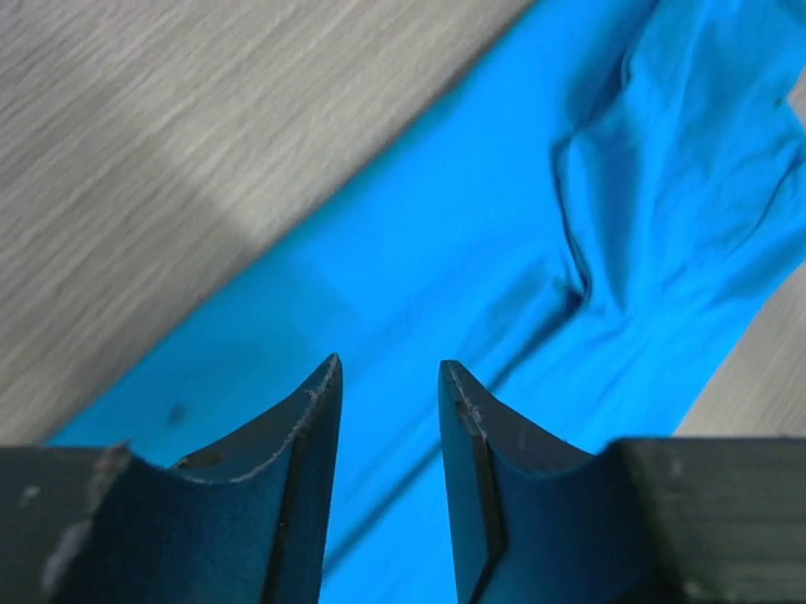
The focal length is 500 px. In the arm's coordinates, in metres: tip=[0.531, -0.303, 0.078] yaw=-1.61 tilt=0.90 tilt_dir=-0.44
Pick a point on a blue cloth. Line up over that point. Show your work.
Blue cloth: at (586, 220)
Going straight down, the gripper lands at: (337, 342)
Offset right in the image ~ 0.120 m
Offset up in the image ~ 0.052 m
Image right, in the arm's axes = (cos(yaw), sin(yaw)) = (cos(-1.61), sin(-1.61)) = (-0.039, -0.999)
Image up, in the arm's axes = (-sin(yaw), cos(yaw)) = (0.999, -0.039)
Move = offset right * image right + offset up * image up = 0.120 * (-0.039, -0.999) + 0.052 * (0.999, -0.039) = (0.047, -0.122) m
Goal = tip + move = (0.531, -0.303) + (0.047, -0.122) = (0.578, -0.425) m
Length of the move = sqrt(0.047**2 + (-0.122)**2) = 0.131 m
Lined up before the move (within 0.02 m)? 0.131 >= 0.02, so no
